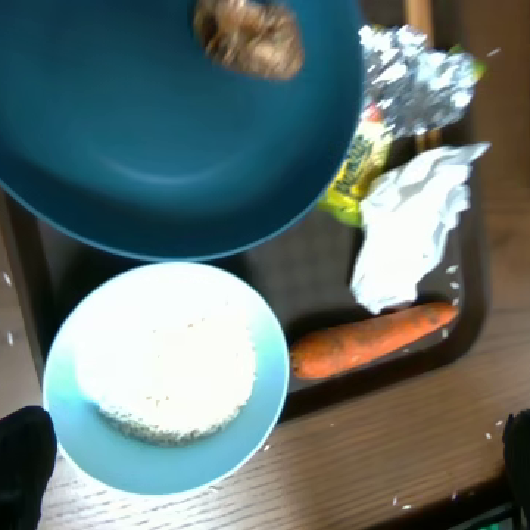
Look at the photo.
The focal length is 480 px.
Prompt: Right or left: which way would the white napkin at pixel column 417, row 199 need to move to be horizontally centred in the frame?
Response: left

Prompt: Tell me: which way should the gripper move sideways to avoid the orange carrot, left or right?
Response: left

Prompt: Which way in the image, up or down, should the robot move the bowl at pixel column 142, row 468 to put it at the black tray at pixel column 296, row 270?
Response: up

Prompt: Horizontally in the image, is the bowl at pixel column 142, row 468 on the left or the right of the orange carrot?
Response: left

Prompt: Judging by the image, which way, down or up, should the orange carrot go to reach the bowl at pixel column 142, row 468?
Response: down

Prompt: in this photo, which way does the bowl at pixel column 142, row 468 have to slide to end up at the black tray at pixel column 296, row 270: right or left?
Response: right

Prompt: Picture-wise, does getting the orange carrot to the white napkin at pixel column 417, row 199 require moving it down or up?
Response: up

